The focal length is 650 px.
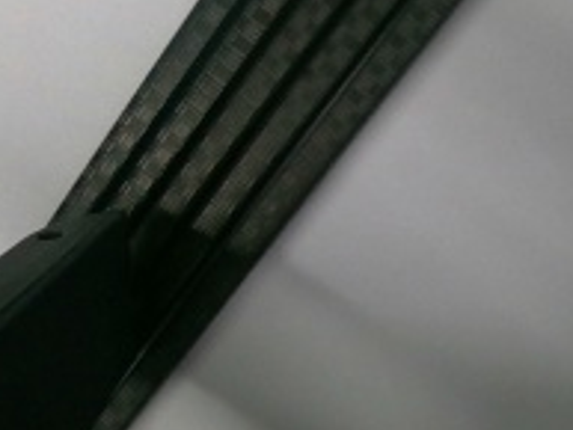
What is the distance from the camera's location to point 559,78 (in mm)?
90

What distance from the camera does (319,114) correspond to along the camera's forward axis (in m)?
0.10

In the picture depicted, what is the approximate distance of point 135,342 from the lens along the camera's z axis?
104mm

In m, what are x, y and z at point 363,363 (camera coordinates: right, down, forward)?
(0.012, 0.023, 0.101)

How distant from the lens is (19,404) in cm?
6.8

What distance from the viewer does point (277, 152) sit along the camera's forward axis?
9.7cm

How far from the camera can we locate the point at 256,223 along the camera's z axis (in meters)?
0.10

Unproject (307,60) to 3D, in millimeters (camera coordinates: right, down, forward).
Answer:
(3, -23, 94)

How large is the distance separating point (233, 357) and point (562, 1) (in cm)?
7.4

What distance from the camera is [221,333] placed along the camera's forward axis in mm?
105

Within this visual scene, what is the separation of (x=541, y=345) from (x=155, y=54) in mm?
74

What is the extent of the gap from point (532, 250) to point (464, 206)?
0.01 m

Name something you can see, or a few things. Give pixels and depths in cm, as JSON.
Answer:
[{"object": "strips", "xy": [336, 66], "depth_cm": 9.3}]

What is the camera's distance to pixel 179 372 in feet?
0.35

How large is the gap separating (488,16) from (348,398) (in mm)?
63
